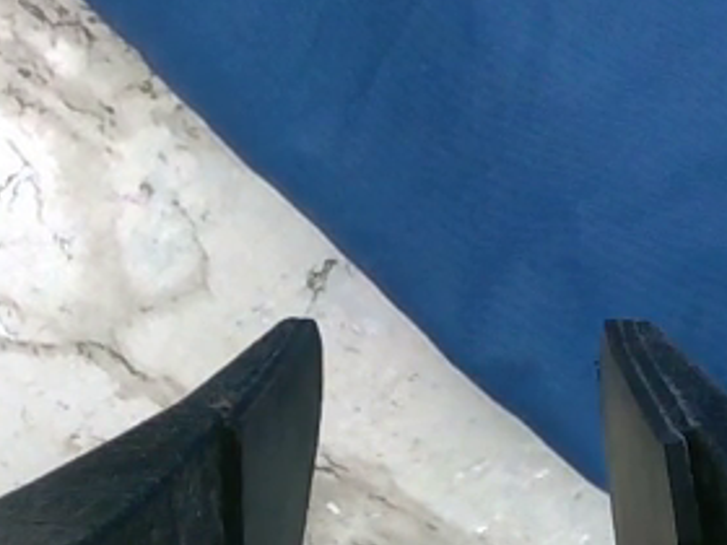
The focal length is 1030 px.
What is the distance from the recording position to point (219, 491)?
0.095 m

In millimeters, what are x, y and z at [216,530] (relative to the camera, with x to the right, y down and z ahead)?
(-13, 23, 94)

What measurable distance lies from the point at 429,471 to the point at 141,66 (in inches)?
4.66

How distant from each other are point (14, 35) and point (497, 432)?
0.148 meters

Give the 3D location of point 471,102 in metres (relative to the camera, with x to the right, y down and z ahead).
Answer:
(0.023, -0.036, 0.213)

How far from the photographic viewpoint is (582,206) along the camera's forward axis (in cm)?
21.8

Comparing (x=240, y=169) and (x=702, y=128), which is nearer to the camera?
(x=702, y=128)

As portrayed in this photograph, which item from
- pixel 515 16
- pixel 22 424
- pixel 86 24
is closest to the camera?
pixel 515 16

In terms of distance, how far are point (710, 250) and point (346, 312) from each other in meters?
0.087

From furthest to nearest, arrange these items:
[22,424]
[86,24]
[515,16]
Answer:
[22,424] → [86,24] → [515,16]

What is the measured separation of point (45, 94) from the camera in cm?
25.0

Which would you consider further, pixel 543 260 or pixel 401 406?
pixel 401 406

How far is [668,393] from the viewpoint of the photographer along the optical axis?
0.354 feet

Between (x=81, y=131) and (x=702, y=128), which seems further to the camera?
(x=81, y=131)

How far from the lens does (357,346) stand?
9.83 inches

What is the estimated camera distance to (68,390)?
26.4cm

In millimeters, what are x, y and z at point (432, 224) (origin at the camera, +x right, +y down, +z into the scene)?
(15, -10, 220)

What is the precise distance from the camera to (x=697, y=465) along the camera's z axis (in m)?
0.089

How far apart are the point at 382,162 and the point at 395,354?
53mm

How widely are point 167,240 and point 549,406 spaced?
9.9 centimetres

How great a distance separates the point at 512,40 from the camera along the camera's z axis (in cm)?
21.0

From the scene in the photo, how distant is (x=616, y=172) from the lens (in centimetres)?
21.6

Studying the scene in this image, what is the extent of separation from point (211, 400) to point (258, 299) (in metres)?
0.139
